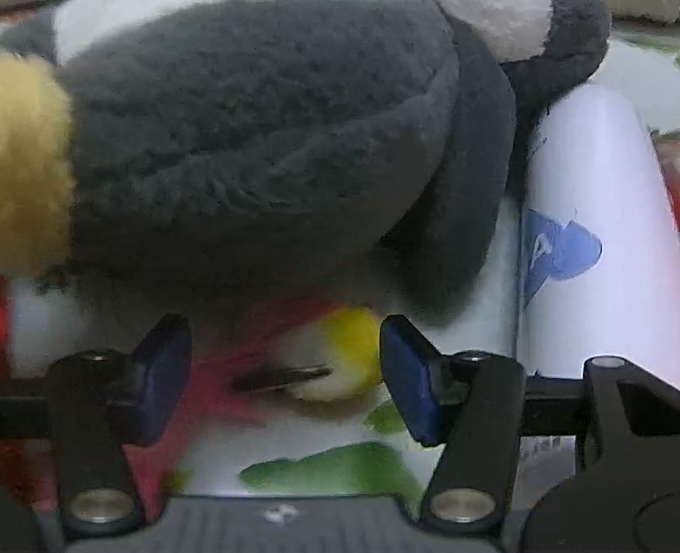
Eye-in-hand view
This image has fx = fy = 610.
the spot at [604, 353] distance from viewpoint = 15 cm
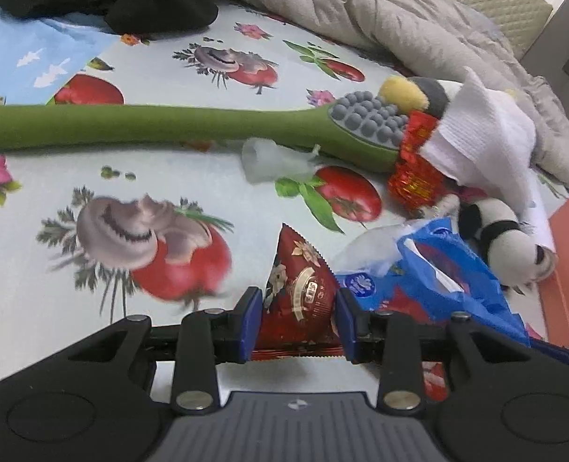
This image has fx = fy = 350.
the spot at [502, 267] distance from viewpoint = 30 cm
